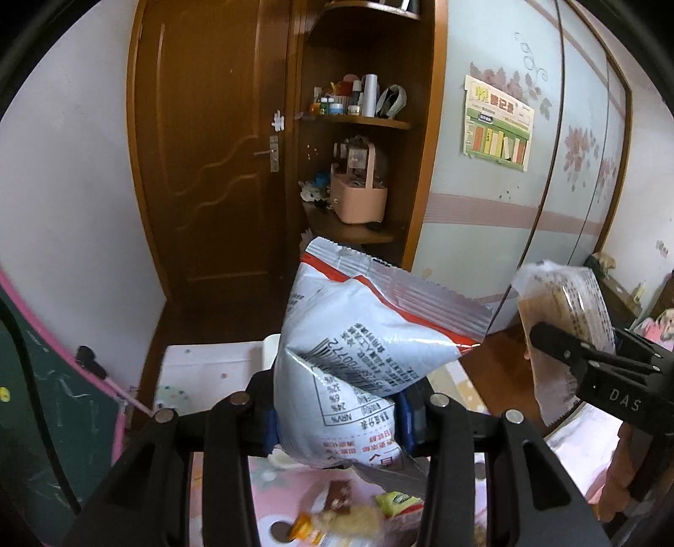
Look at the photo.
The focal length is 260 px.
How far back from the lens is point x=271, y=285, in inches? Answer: Point x=271, y=285 appears at a camera distance of 63.6 in.
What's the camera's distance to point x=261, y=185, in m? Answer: The z-distance from the camera to point x=261, y=185 is 1.243 m.
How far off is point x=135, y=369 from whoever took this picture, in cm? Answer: Point x=135, y=369 lies at roughly 95.4 cm from the camera.
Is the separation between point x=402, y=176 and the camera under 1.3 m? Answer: yes
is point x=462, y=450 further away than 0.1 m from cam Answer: no
